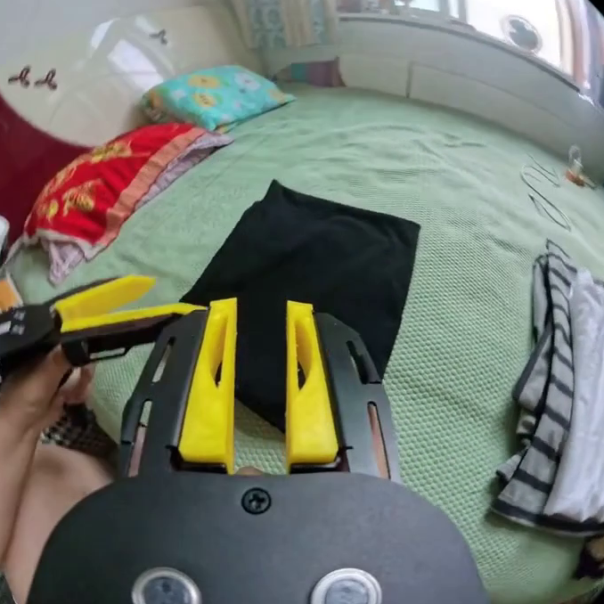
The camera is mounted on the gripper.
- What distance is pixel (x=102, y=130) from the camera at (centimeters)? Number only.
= 50.4
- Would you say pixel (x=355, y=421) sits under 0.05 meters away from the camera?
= no
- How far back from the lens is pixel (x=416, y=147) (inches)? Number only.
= 20.5
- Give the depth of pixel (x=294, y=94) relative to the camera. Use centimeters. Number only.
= 90.1
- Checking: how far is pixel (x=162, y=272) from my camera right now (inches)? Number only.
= 12.8
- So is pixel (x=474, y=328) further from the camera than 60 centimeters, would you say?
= no
